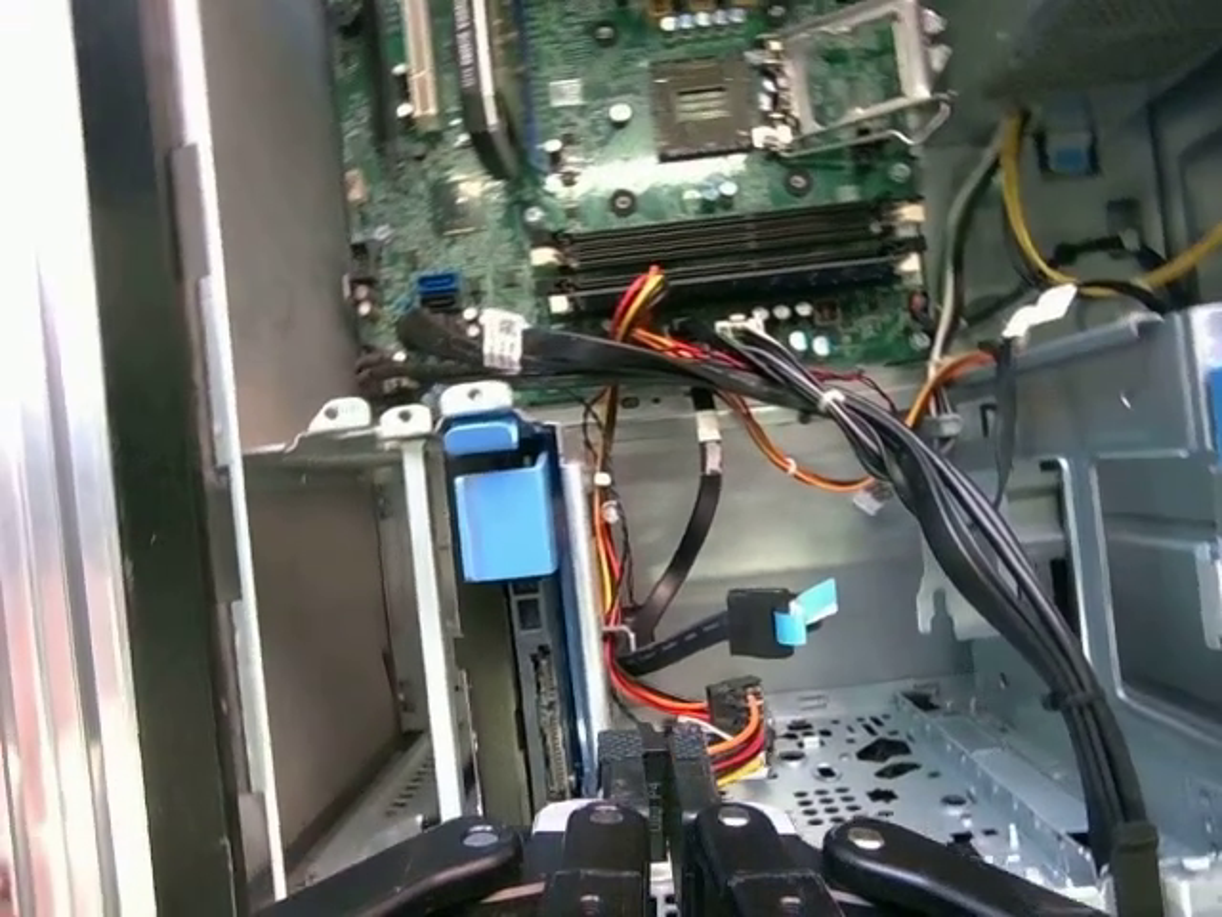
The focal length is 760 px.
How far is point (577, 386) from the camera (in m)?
0.263
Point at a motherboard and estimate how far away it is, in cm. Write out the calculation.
Pixel: (545, 148)
Opposite edges: (346, 183), (917, 183)
Size in pixels = 917 - 346 = 571 px
Physical size ~ 24.5 cm
Depth = focal length * physical size / size in pixels = 760 * 24.5 / 571 = 32.6 cm
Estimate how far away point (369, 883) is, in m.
0.092
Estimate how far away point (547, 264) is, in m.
0.309
